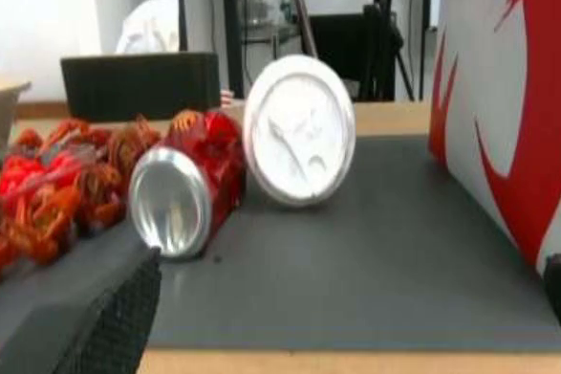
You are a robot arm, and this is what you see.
The translucent white-lidded cup at <299, 114> is approximately 88 millimetres in width.
The distance separating the translucent white-lidded cup at <299, 114> and the crushed red can at <187, 183> is roughly 106 millimetres.
